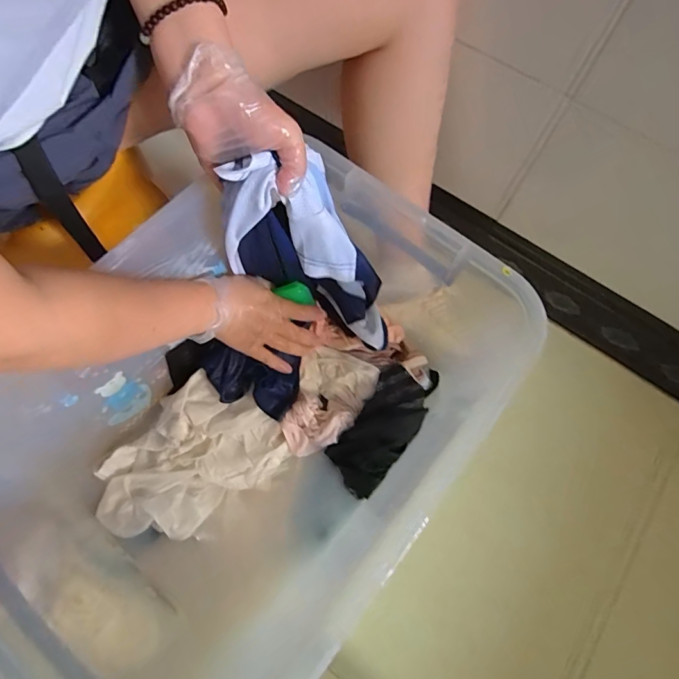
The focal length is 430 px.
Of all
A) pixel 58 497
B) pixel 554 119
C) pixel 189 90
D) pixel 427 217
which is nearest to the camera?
pixel 189 90

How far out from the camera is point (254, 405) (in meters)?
0.532

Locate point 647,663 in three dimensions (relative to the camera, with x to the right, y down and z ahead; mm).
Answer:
(471, 497, 665)

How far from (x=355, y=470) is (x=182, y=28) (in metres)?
0.453

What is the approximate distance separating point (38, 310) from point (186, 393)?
0.939 ft

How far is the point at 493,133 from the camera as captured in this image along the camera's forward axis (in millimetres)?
565

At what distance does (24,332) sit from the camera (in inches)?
9.59

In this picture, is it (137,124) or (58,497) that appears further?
(58,497)

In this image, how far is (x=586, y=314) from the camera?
64.3cm

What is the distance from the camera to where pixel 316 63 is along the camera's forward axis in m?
0.421

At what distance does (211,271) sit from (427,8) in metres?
0.327

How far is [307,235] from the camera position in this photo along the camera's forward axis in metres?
0.427

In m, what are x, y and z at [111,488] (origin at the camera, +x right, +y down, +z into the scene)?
(-0.271, 0.177, 0.517)

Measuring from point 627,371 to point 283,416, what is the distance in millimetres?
542

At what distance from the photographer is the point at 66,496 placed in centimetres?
55.9

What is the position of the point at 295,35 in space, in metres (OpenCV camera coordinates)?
(-0.040, -0.277, 0.396)

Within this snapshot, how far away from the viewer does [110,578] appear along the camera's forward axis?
1.690 ft

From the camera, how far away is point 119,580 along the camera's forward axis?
0.518 meters

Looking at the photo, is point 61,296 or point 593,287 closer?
point 61,296

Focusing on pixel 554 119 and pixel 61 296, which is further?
pixel 554 119

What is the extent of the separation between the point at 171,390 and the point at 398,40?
467mm

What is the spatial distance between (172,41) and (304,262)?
0.704 ft

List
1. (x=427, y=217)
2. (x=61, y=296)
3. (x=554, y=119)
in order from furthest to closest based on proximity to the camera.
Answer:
(x=554, y=119) > (x=427, y=217) > (x=61, y=296)
